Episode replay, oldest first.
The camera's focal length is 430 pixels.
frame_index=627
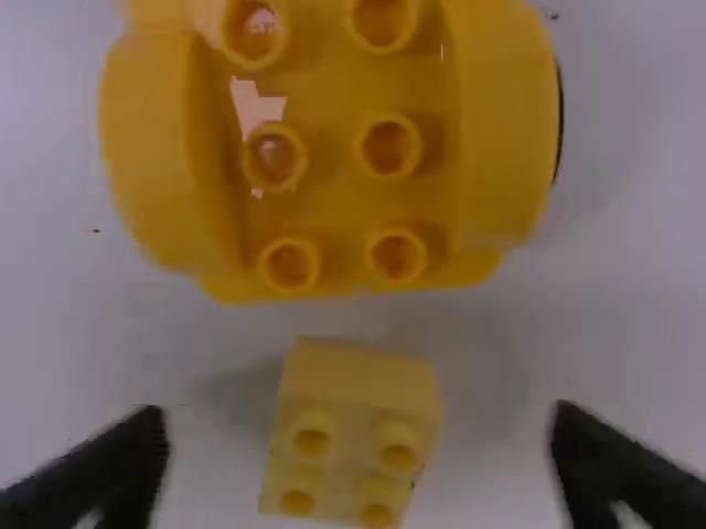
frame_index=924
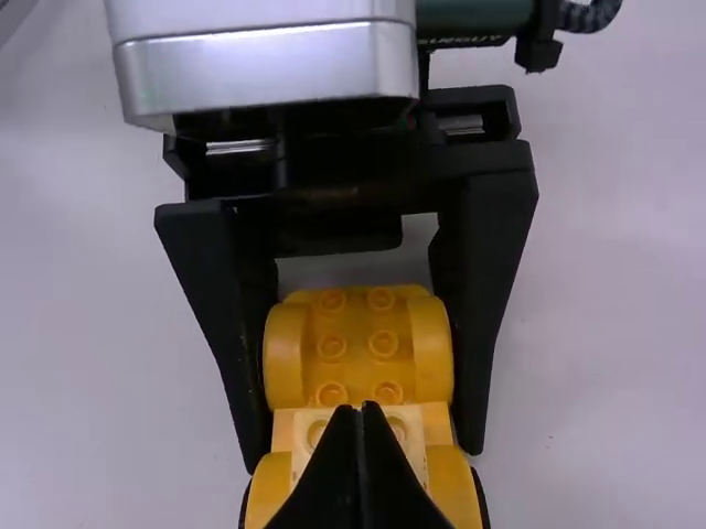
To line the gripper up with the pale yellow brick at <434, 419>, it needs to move 2 cm right.
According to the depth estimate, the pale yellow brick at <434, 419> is 12 cm from the camera.
